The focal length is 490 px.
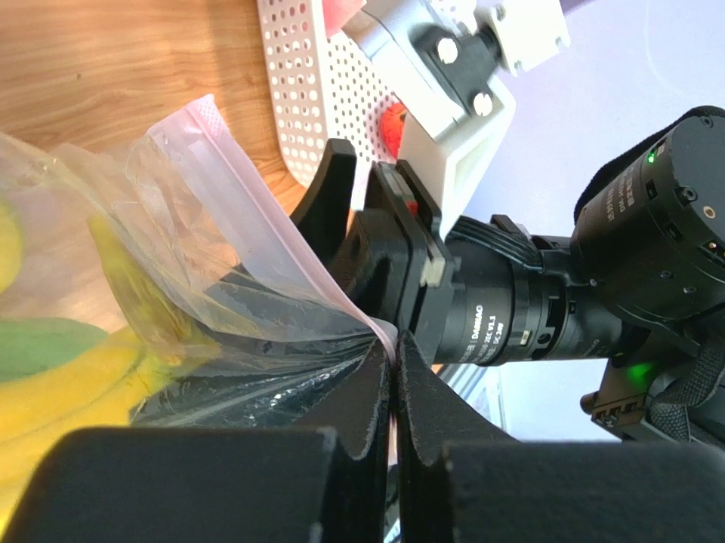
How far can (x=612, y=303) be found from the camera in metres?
0.18

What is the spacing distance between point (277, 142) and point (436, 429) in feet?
1.27

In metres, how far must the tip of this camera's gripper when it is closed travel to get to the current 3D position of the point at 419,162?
0.06

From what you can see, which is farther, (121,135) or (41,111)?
(121,135)

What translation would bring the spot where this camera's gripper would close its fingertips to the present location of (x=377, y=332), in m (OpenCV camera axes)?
(-0.006, -0.003, -0.011)

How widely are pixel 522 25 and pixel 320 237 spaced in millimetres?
112

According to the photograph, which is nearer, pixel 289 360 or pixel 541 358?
pixel 289 360

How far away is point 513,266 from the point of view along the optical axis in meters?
0.19

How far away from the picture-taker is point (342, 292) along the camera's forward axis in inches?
5.65

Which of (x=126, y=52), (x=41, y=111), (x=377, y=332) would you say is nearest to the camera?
(x=377, y=332)

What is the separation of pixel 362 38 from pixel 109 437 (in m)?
0.13

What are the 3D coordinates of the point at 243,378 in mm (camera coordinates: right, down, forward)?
(-39, 36, 166)

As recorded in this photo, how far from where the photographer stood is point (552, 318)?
0.19 meters

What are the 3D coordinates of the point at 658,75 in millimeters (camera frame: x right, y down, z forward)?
(334, -221, 526)

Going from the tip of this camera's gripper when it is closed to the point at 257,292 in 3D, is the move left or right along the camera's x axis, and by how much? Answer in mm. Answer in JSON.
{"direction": "left", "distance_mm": 44}

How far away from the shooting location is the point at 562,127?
2.019 feet

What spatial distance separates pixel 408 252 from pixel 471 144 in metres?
0.04

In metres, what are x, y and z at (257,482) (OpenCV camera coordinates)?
(-0.007, 0.014, 0.032)

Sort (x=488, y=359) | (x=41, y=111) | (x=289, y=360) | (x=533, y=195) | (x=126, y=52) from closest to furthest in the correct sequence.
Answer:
(x=289, y=360) → (x=488, y=359) → (x=41, y=111) → (x=126, y=52) → (x=533, y=195)

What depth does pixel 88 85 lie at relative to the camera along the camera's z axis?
311 mm

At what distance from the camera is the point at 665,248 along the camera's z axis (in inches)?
5.76

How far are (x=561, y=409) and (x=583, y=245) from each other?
77.9 centimetres

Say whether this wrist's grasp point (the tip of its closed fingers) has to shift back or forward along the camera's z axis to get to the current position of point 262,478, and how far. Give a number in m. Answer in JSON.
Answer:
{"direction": "back", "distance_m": 0.117}

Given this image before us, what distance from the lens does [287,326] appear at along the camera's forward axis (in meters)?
0.16

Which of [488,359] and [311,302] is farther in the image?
[488,359]

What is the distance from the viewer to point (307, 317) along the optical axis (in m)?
0.15

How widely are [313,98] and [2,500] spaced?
0.30 metres
